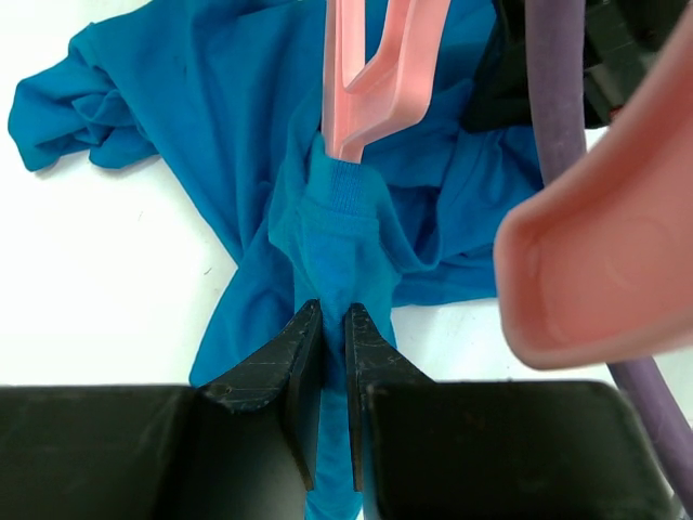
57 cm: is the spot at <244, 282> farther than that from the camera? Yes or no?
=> No
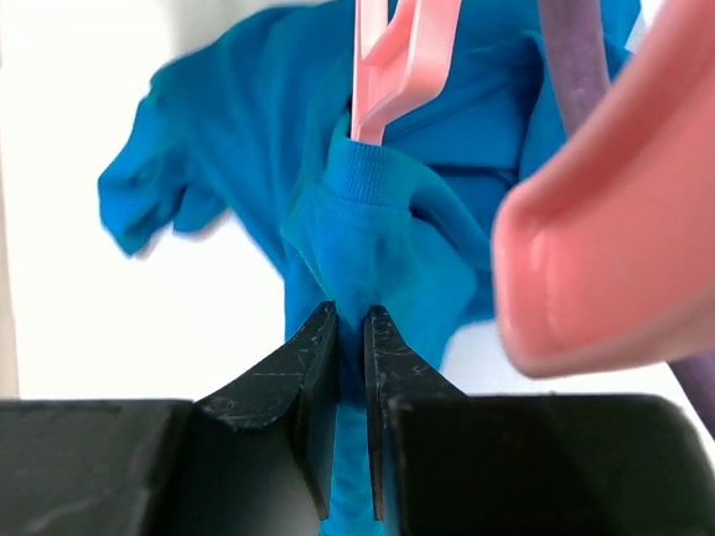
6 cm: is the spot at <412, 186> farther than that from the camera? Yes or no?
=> Yes
